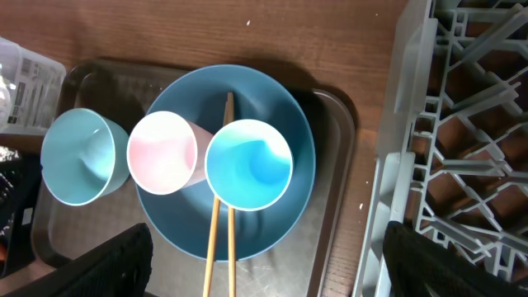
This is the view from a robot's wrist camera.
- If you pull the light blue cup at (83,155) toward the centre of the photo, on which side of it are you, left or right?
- Right
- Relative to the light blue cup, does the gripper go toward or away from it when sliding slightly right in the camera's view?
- Away from
